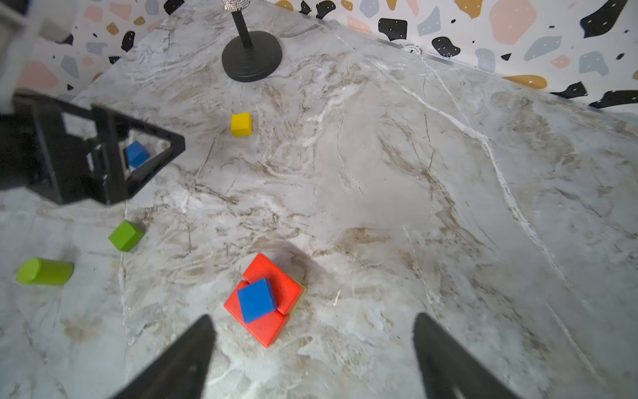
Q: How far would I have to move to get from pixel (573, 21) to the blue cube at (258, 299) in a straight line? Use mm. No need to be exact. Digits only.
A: 502
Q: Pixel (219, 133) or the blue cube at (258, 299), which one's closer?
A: blue cube at (258, 299)
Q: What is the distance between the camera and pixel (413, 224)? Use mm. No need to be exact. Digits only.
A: 284
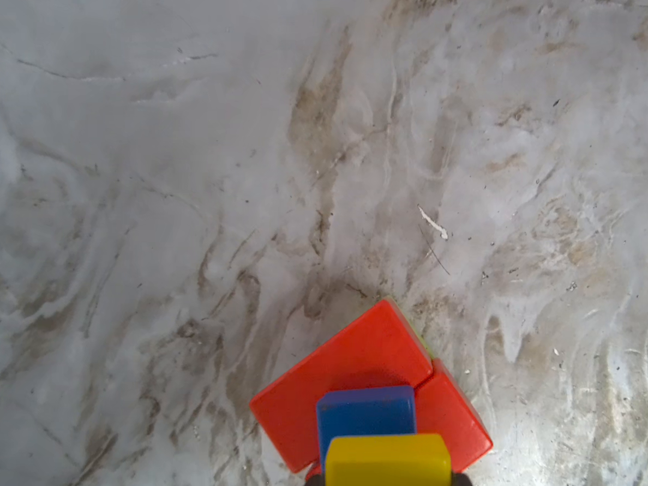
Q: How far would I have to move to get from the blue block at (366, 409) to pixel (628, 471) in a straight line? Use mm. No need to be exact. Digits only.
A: 131
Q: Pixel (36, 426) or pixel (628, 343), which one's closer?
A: pixel (628, 343)
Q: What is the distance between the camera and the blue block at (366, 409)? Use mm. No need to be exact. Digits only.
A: 105
